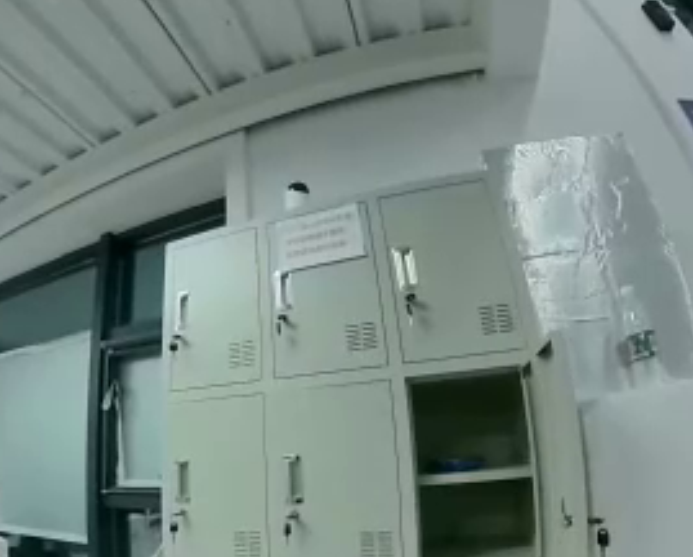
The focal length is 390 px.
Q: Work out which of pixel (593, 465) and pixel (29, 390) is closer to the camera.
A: pixel (593, 465)
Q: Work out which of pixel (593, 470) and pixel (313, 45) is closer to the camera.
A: pixel (593, 470)
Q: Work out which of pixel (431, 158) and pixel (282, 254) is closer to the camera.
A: pixel (282, 254)
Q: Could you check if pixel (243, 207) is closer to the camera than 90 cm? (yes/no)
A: no
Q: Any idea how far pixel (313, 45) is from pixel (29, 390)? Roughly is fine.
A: roughly 256 cm
